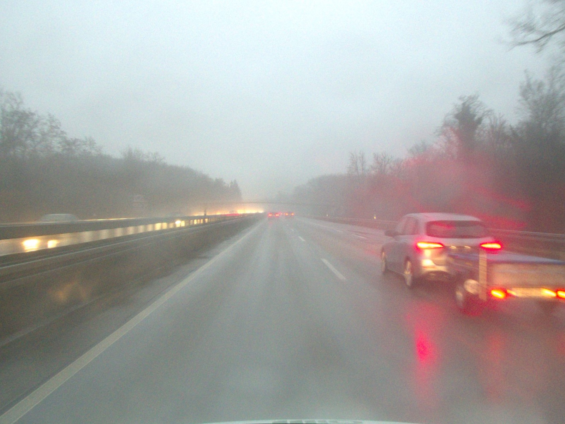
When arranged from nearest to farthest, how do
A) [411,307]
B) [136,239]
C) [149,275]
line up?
[411,307] < [149,275] < [136,239]

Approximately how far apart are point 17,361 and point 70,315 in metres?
2.02

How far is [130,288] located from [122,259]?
2524 mm

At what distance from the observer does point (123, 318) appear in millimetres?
8247

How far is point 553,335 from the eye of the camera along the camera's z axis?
6956mm

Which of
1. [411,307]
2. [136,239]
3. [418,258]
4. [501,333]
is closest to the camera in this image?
[501,333]

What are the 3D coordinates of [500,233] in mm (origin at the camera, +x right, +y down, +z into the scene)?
(3852, 368, 10042)

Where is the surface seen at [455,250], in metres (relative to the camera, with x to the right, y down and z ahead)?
(3.08, 0.65, 10.12)

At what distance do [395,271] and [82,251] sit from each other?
704 centimetres

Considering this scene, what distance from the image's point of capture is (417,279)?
10220mm

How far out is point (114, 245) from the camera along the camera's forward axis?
14.5 metres

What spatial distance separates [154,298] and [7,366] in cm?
442

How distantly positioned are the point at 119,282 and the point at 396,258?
6.31 m

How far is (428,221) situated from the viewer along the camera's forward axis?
33.9 ft

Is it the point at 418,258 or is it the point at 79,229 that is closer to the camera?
the point at 418,258

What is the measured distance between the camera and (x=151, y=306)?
9.05 metres

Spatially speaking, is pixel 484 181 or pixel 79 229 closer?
pixel 484 181

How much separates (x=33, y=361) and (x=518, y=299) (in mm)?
5688

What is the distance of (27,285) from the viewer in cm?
791

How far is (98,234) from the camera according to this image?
43.2ft

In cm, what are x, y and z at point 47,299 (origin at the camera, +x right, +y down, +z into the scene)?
(-326, 116, 797)

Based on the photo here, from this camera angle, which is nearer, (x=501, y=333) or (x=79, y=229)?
(x=501, y=333)

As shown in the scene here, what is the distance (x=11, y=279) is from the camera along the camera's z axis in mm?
7552
